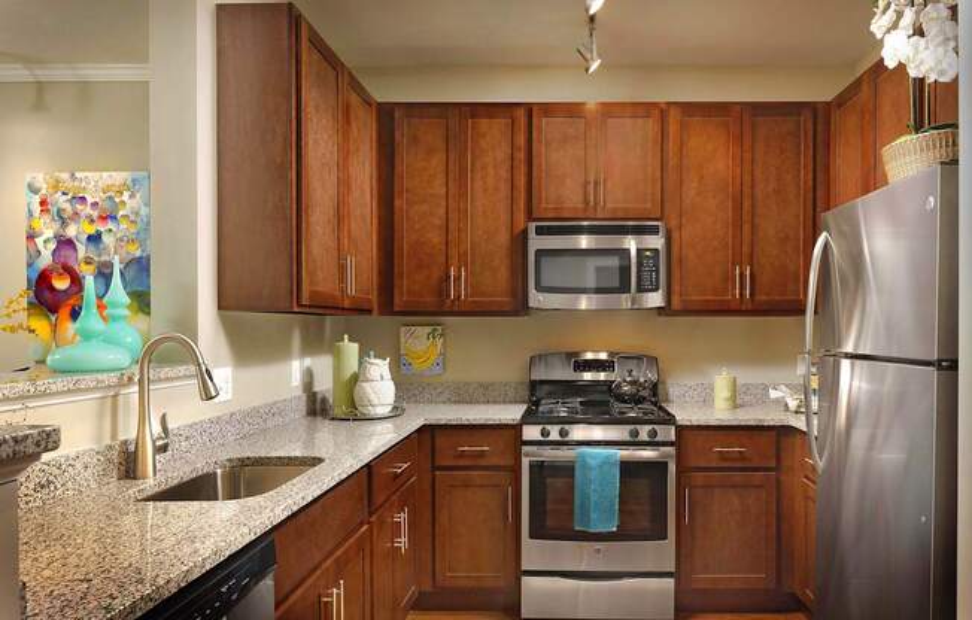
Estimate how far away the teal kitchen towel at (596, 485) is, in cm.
306.8
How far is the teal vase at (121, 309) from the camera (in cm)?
197.8
